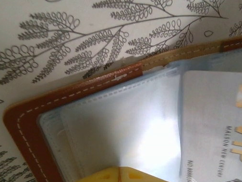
forward TCP travel left to the silvery credit card at (x=215, y=135): 0.005 m
the silvery credit card at (x=215, y=135) left/right of gripper: right
